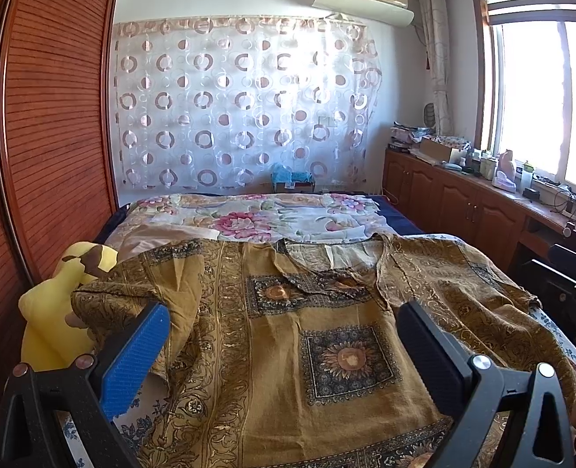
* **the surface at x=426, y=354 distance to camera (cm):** 8
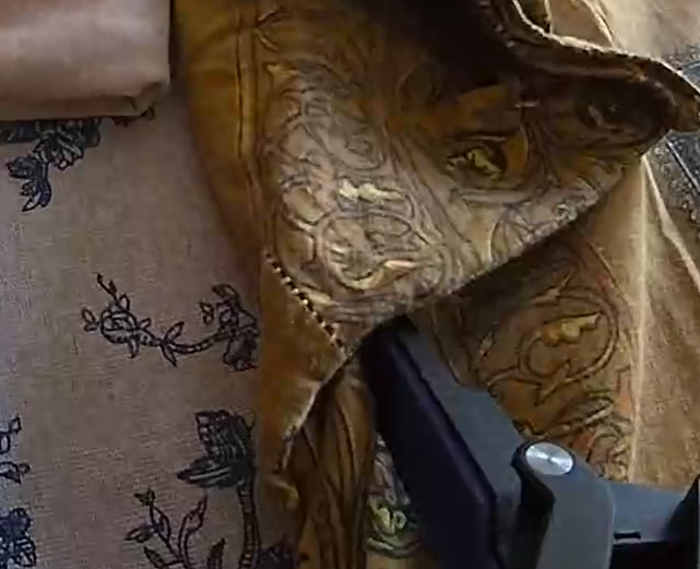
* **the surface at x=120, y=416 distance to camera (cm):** 11
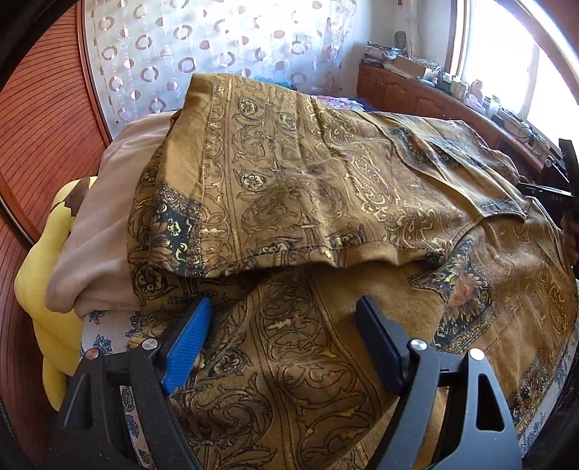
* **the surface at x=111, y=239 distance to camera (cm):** 11
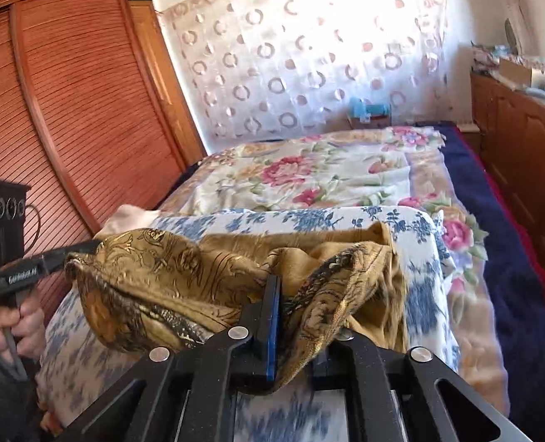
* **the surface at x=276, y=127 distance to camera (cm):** 204
